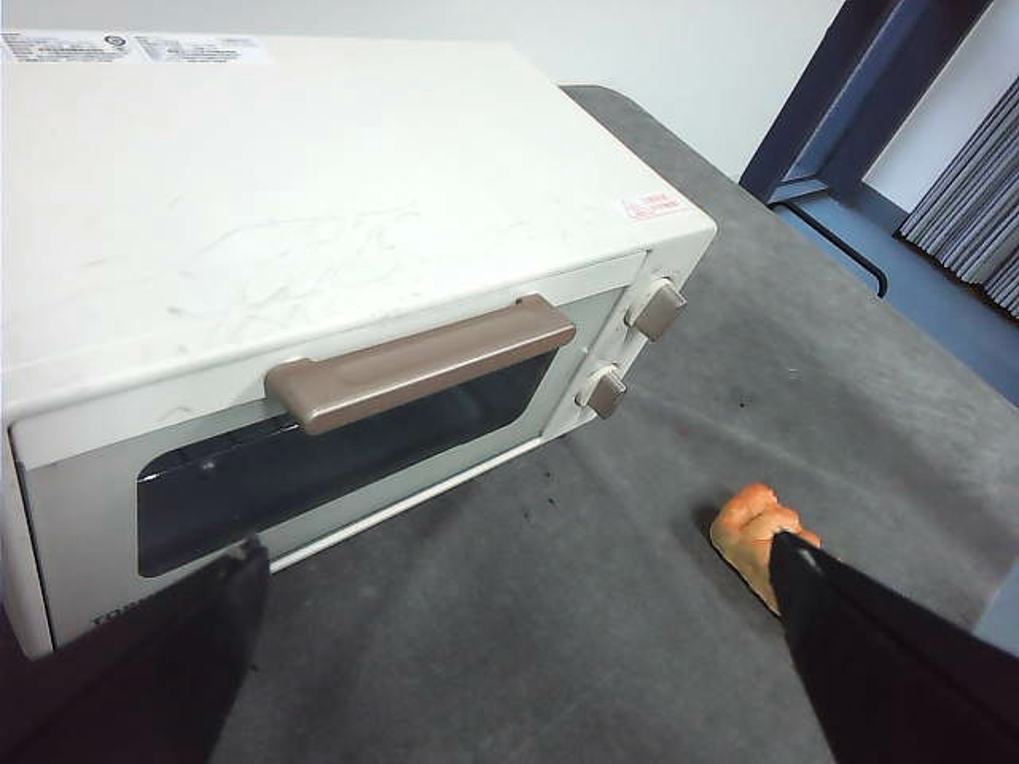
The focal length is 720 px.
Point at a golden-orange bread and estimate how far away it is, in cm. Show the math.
Position in the image: (757, 535)
Edge pixels: (737, 573), (799, 516)
Apparent span = √((799 - 737)² + (573 - 516)²) = 84 px
Real span ≈ 6.0 cm
Distance = focal length · real span / apparent span = 720 · 6.0 / 84 = 51.4 cm
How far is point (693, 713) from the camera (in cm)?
42.8
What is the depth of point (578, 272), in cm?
34.4
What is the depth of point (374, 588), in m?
0.414
